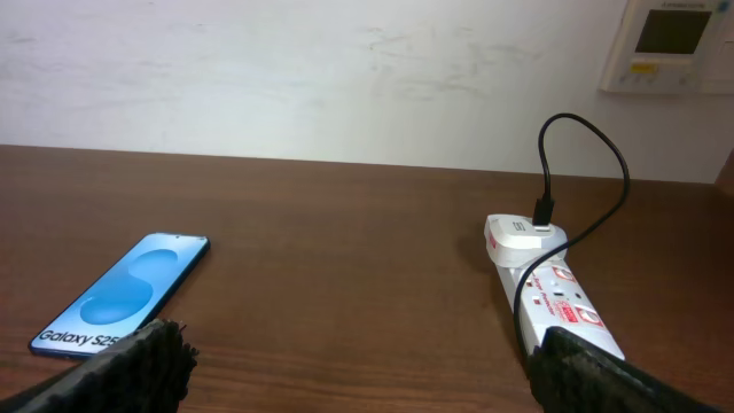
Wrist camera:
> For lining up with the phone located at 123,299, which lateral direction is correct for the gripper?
left
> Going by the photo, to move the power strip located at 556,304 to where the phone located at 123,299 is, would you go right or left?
left
